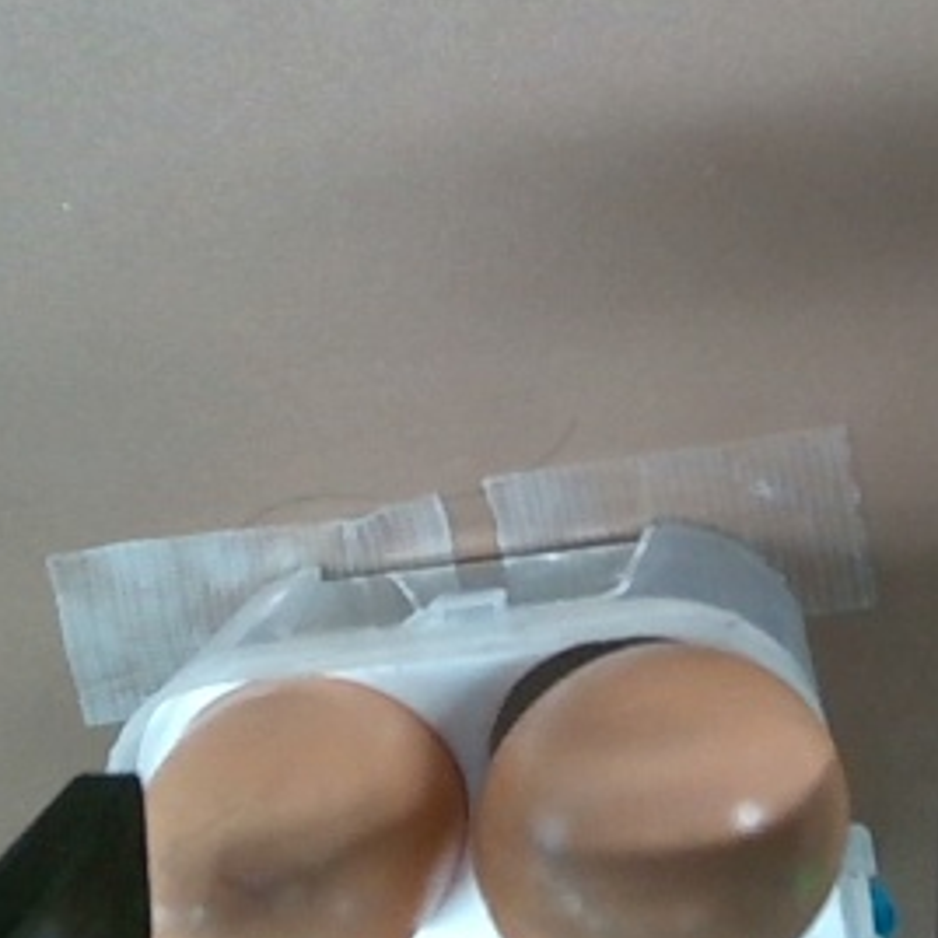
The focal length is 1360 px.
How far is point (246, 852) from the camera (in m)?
0.170
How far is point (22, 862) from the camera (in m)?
0.128
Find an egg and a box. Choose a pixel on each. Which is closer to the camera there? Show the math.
Egg: pixel (663, 824), depth ≈ 15.9 cm
Box: pixel (719, 582), depth ≈ 20.0 cm
Comparison: 15.9 < 20.0
Closer to the camera: egg
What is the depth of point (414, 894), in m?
0.180
